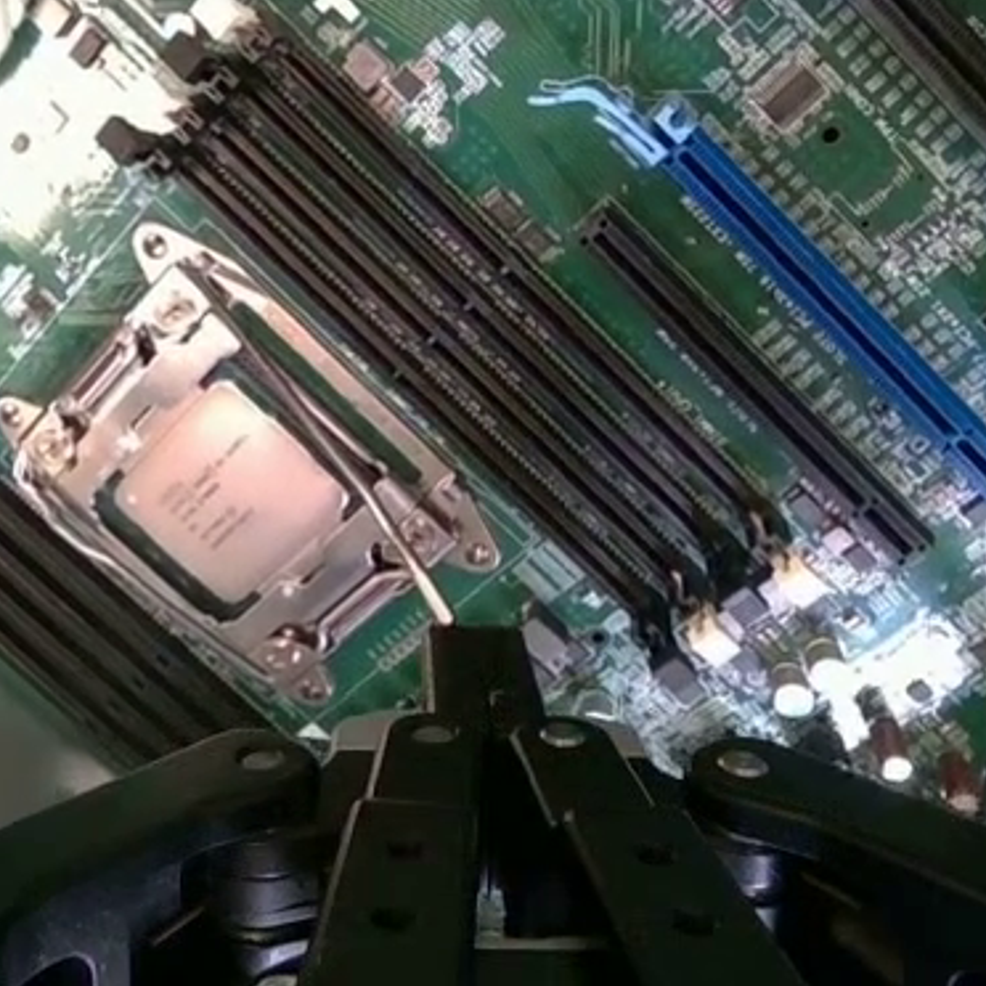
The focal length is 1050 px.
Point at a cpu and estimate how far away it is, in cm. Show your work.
Position in the image: (218, 491)
Edges: (154, 433), (287, 566)
Apparent size = sqrt((287 - 154)**2 + (566 - 433)**2) = 188 px
Actual size ~ 4.1 cm
Distance = focal length * actual size / apparent size = 1050 * 4.1 / 188 = 22.9 cm
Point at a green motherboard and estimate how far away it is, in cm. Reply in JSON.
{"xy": [422, 64], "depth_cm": 19.3}
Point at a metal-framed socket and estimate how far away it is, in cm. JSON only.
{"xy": [80, 425], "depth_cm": 23.0}
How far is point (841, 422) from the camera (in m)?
0.20
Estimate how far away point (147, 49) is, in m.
0.20
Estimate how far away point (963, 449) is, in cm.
18.7
